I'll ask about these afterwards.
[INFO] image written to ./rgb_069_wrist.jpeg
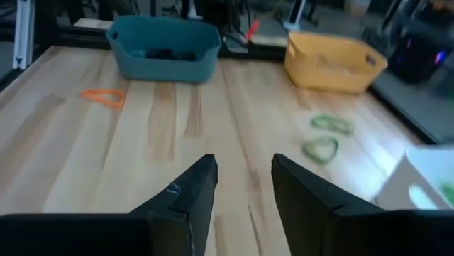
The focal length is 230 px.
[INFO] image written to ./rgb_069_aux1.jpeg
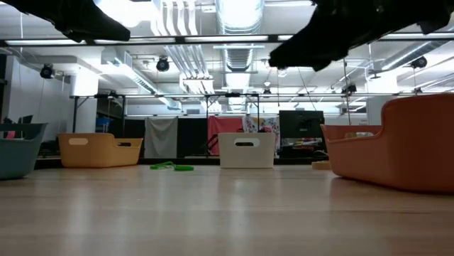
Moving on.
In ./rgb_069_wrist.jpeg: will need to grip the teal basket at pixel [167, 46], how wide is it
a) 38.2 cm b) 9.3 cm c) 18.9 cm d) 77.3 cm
c) 18.9 cm
